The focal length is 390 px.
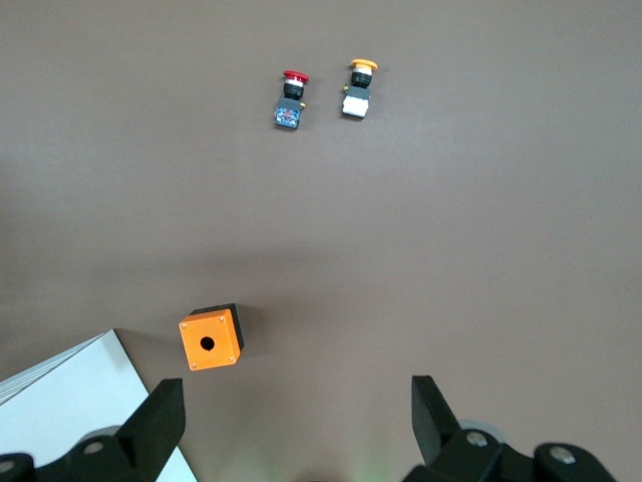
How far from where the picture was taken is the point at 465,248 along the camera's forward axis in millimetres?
618

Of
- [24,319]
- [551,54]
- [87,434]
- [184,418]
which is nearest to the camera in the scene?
[184,418]

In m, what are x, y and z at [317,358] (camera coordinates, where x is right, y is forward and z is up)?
(-0.010, 0.651, -0.195)

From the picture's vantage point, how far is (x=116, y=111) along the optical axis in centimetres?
59.3

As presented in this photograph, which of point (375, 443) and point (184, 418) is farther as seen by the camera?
point (375, 443)

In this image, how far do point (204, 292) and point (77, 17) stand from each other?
45.4 cm

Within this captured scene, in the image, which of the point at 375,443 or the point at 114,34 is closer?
the point at 114,34

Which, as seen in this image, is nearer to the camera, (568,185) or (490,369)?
(568,185)

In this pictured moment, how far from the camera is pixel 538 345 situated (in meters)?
0.641

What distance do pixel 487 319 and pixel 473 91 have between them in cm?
36.0

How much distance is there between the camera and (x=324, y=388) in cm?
66.0

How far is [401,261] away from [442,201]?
0.374 ft

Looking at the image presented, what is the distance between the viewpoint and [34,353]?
655 millimetres

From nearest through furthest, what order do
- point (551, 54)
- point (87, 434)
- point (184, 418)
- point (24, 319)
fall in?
point (184, 418), point (87, 434), point (551, 54), point (24, 319)

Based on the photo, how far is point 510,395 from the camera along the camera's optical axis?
656 millimetres

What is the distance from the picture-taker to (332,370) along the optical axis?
2.146 feet

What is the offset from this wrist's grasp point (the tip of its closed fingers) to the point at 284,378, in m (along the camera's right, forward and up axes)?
(-0.055, 0.494, -0.170)

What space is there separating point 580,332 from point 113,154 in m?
0.807

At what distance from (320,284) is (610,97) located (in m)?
0.524

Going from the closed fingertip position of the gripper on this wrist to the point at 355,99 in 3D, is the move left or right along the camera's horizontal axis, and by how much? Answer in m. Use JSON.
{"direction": "right", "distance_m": 0.057}

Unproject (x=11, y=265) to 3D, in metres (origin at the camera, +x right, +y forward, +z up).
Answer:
(-0.513, 0.632, -0.038)

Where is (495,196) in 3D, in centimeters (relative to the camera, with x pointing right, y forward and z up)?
(26.8, 60.4, 7.2)

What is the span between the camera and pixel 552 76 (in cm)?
57.5

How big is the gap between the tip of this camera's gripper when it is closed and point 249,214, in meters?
0.475

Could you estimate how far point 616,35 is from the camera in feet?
1.851

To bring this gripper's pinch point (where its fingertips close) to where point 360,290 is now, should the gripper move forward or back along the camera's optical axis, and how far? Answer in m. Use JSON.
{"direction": "forward", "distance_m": 0.468}

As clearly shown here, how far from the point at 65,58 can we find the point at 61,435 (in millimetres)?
530
